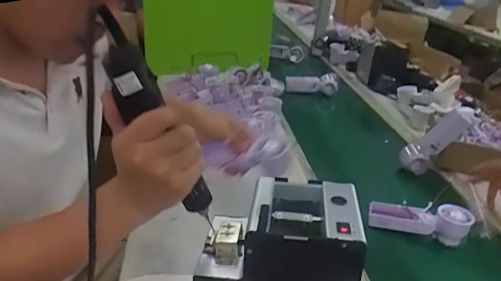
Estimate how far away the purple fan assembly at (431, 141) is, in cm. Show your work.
Opposite edges: (466, 108), (404, 169)
Actual size ≈ 18.8 cm
Size in the image = √((466 - 404)² + (169 - 108)²) = 87 px
Focal length ≈ 430 px
Depth = focal length × actual size / size in the image = 430 × 18.8 / 87 = 92.9 cm
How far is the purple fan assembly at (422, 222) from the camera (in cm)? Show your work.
Opposite edges: (369, 204), (469, 230)
Actual size ≈ 17.8 cm
Size in the image = √((469 - 369)² + (230 - 204)²) = 103 px
Depth = focal length × actual size / size in the image = 430 × 17.8 / 103 = 74.3 cm
